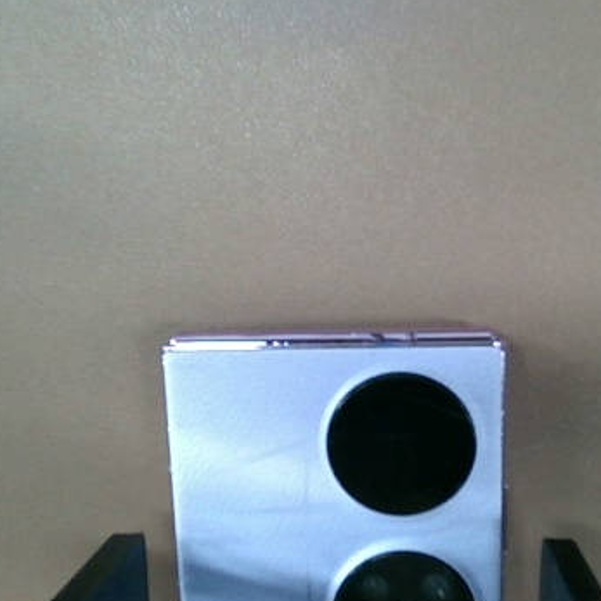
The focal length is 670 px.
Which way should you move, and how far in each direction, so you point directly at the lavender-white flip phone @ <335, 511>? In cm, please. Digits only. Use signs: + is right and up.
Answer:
[-0.3, 1.6]
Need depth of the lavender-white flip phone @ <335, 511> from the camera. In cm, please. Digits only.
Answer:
15.2
